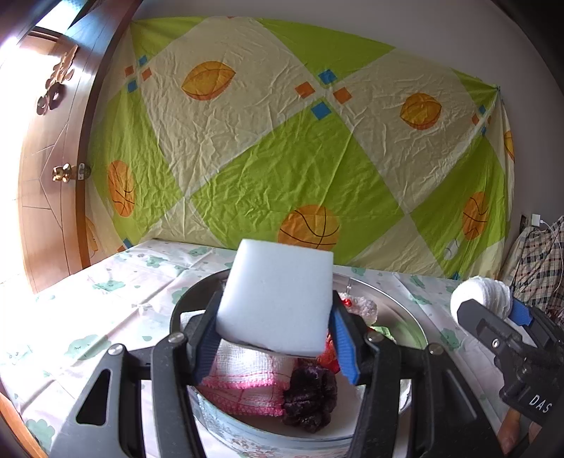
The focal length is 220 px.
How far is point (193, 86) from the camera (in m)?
0.421
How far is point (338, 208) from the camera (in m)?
0.484
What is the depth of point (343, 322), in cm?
8.7
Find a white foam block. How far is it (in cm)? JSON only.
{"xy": [275, 305], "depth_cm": 9.8}
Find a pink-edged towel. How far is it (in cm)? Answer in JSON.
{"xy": [245, 382], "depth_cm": 13.3}
